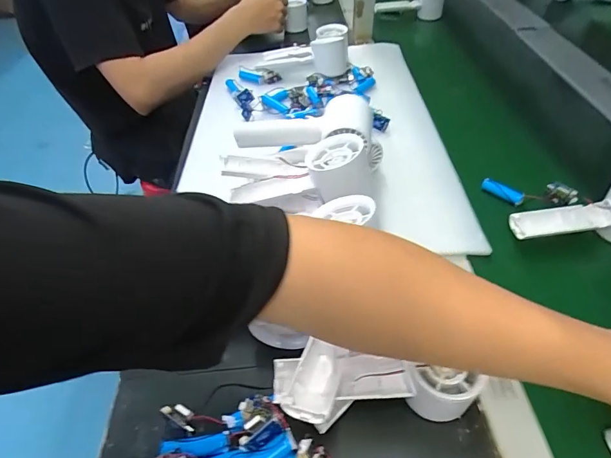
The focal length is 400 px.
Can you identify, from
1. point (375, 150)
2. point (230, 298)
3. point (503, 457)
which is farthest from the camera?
point (375, 150)

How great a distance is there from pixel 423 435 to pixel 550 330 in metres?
0.14

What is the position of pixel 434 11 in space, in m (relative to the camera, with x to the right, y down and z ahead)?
(0.309, -0.519, 0.939)

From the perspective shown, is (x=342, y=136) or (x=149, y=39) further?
(x=149, y=39)

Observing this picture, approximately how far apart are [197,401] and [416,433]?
18.3 cm

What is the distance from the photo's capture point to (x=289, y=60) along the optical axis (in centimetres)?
71.9

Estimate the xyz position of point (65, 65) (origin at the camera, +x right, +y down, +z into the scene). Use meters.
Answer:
(-0.434, -0.296, 0.741)

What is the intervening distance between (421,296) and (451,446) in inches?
6.19

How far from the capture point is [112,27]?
0.68 m

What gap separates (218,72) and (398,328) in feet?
2.14

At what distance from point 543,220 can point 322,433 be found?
0.32 meters

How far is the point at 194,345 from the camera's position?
0.733 ft

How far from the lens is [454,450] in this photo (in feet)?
0.97

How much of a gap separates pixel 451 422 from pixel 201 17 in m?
1.09

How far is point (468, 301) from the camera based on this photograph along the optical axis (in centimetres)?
21.7

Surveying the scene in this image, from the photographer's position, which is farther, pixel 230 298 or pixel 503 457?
pixel 503 457

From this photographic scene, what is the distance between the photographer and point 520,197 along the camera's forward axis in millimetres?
475

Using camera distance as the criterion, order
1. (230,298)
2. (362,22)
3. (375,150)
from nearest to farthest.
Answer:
1. (230,298)
2. (375,150)
3. (362,22)

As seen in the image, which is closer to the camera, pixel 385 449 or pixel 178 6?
pixel 385 449

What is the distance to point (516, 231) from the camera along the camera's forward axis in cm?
42.6

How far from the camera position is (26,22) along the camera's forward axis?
720 millimetres

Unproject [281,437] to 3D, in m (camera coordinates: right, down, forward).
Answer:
(-0.017, 0.151, 0.290)

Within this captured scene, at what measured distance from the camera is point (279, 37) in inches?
34.64
